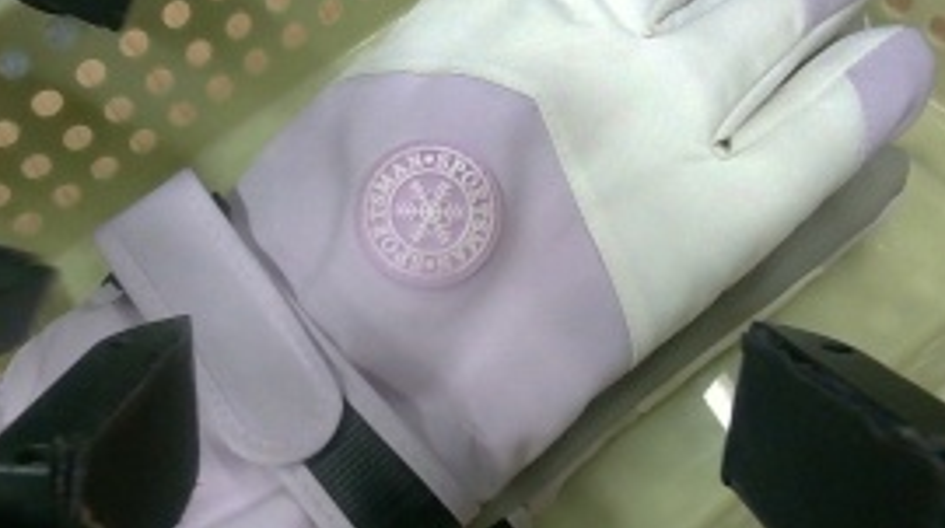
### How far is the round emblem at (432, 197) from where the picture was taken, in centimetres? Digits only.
15.3

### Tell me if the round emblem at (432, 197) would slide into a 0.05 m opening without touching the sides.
yep

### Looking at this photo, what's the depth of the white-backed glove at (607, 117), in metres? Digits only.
0.156

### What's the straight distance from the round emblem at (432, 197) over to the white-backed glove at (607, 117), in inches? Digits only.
1.6

